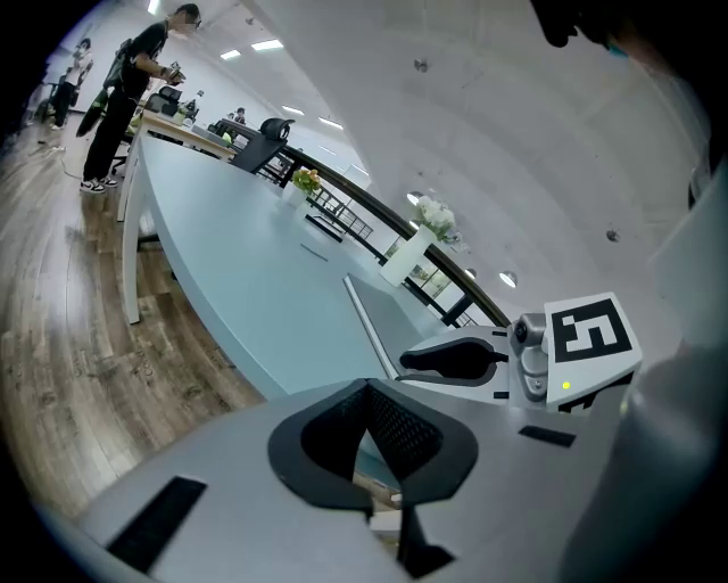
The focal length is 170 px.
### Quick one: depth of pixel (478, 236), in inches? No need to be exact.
Roughly 146 inches from the viewpoint.

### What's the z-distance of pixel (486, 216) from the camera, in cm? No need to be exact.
About 319 centimeters.

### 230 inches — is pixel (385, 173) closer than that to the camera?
Yes.

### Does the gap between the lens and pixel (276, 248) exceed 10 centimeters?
Yes.

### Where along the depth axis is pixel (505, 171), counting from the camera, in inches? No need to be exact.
It's about 83 inches away.

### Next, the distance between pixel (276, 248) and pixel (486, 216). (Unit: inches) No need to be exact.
Straight line: 175 inches.

